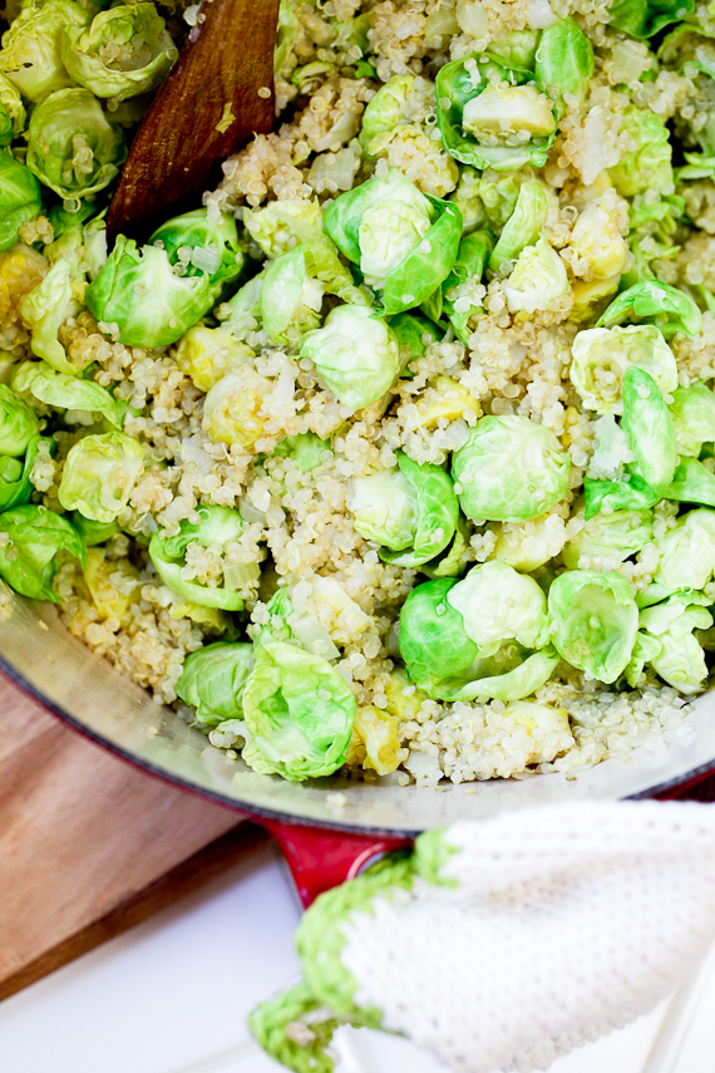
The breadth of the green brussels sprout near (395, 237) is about 3 cm.
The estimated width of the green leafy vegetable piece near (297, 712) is 3 cm.
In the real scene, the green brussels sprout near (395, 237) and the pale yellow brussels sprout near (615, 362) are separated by 7 cm, point to point.
